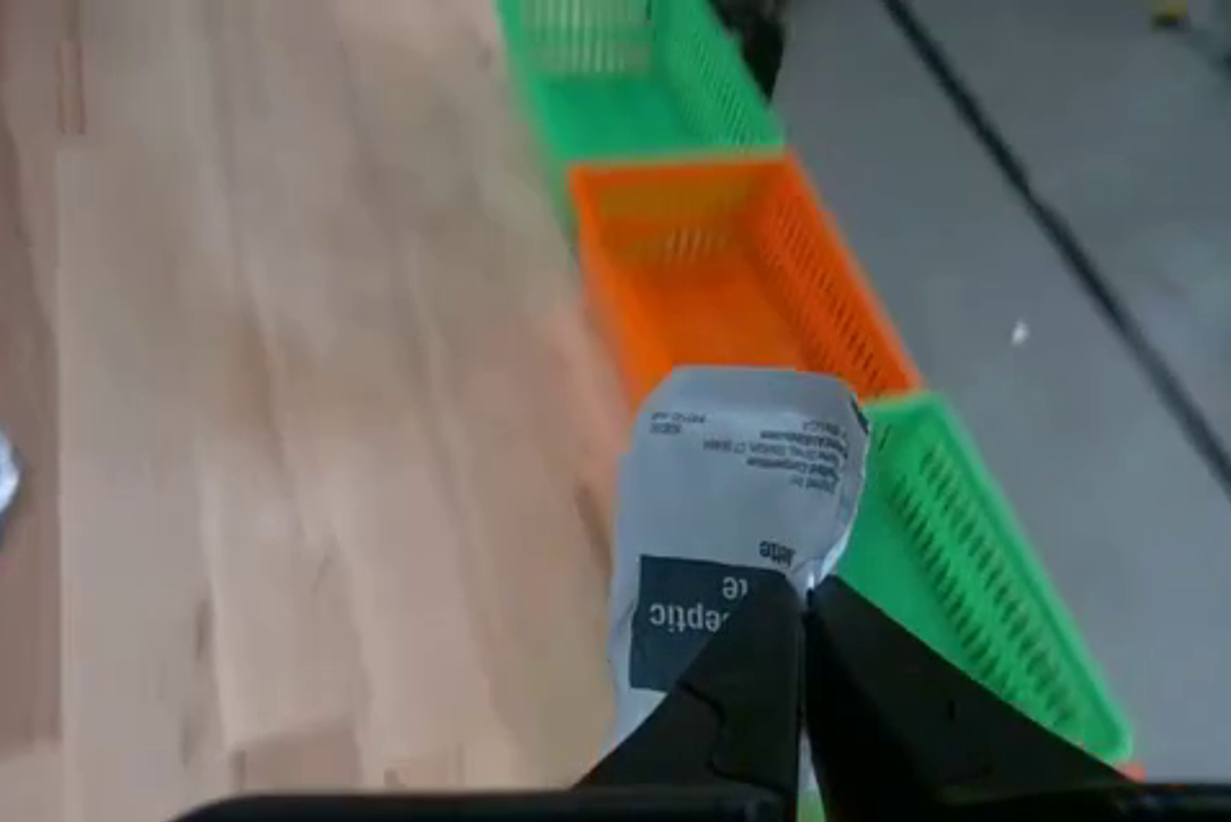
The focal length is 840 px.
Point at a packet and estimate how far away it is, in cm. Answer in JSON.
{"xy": [740, 493], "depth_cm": 11.4}
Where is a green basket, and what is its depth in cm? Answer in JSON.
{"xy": [629, 73], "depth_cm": 49.7}
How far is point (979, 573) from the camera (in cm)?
32.9
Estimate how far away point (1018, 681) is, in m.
0.32
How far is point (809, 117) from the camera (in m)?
1.97
